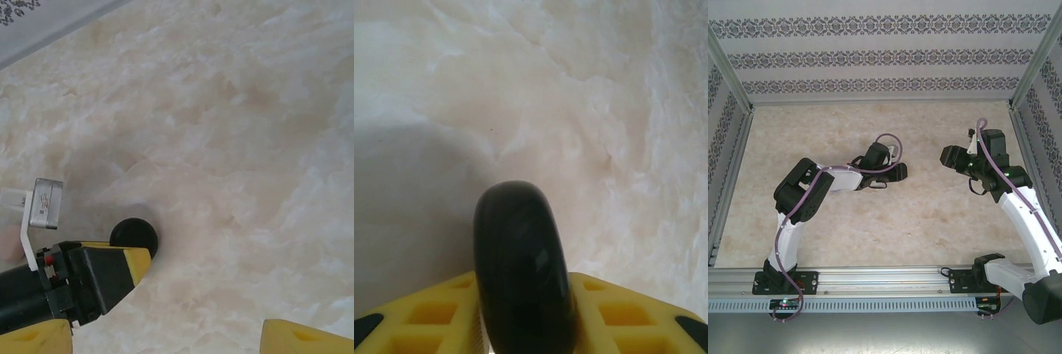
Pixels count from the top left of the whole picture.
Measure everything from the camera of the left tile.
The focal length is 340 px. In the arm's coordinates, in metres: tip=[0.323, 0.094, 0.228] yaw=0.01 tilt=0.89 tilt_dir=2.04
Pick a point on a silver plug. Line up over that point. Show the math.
Silver plug: pixel (45, 204)
Where the gripper would land: (291, 325)
Offset right in the picture ≈ -0.166 m
Offset up in the picture ≈ 0.097 m
Picture right, in the arm's axes = (cos(yaw), sin(yaw)) = (cos(0.01), sin(0.01)) = (1.000, 0.010)
Picture up, in the arm's axes = (-sin(yaw), cos(yaw)) = (-0.010, 1.000)
Move = offset right × picture right + offset up × picture up = -0.166 × (1.000, 0.010) + 0.097 × (-0.010, 1.000) = (-0.167, 0.095) m
Goal = tip + move = (0.323, 0.094) + (-0.167, 0.095) = (0.156, 0.189) m
Distance to move = √((-0.167)² + 0.095²) = 0.192 m
Lined up before the move (within 0.02 m)? 0.192 ≥ 0.02, so no
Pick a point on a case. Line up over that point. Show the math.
Case: pixel (134, 237)
Where the gripper would land: (291, 325)
Offset right in the picture ≈ -0.131 m
Offset up in the picture ≈ 0.082 m
Picture right, in the arm's axes = (cos(yaw), sin(yaw)) = (cos(0.01), sin(0.01)) = (1.000, 0.010)
Picture up, in the arm's axes = (-sin(yaw), cos(yaw)) = (-0.010, 1.000)
Move = offset right × picture right + offset up × picture up = -0.131 × (1.000, 0.010) + 0.082 × (-0.010, 1.000) = (-0.132, 0.081) m
Goal = tip + move = (0.323, 0.094) + (-0.132, 0.081) = (0.191, 0.175) m
Distance to move = √((-0.132)² + 0.081²) = 0.155 m
Lined up before the move (within 0.02 m)? 0.155 ≥ 0.02, so no
